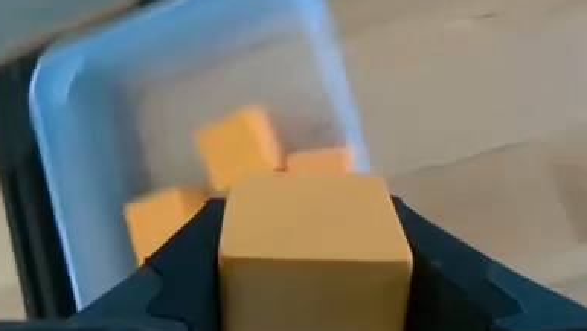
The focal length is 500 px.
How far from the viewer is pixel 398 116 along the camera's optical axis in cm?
23.2

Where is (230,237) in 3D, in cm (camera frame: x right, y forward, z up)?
(-1.0, 7.8, -1.1)

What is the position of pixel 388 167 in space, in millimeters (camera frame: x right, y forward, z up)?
(43, 232, 0)

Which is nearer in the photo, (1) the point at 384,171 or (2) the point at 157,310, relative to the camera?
(2) the point at 157,310

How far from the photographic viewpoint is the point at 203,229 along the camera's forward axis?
0.09 metres

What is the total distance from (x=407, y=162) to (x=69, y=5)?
112.1 centimetres

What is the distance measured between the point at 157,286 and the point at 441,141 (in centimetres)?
18.3

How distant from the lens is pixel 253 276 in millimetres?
75

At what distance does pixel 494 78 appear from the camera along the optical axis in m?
0.22

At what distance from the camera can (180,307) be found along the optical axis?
0.06m

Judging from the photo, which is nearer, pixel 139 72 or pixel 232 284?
pixel 232 284

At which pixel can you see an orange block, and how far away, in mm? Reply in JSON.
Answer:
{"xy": [310, 281], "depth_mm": 75}

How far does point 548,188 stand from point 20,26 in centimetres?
125.1

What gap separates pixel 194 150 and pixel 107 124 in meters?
0.05

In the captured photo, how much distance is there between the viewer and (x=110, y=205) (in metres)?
0.24

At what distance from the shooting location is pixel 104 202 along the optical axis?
23.3cm

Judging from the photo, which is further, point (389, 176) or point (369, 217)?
point (389, 176)

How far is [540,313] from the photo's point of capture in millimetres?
68
